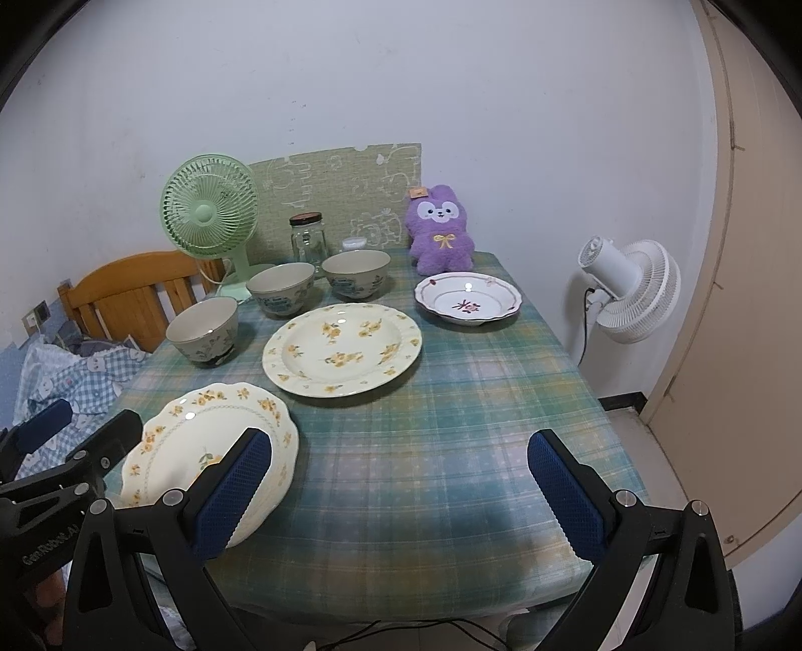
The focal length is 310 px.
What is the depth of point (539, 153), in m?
0.611
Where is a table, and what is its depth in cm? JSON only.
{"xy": [451, 426], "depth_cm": 31.5}
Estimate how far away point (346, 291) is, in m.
0.523
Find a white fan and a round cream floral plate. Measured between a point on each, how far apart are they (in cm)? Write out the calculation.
White fan: at (627, 288), depth ≈ 59.8 cm
Round cream floral plate: at (342, 348), depth ≈ 42.9 cm
Gap across the image ≈ 65.3 cm
Depth gap = 59.8 − 42.9 = 16.9 cm
Straight-line distance = √(gap across the image² + depth gap²) = √(65.3² + 16.9²) = 67.5 cm
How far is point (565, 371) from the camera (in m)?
0.370
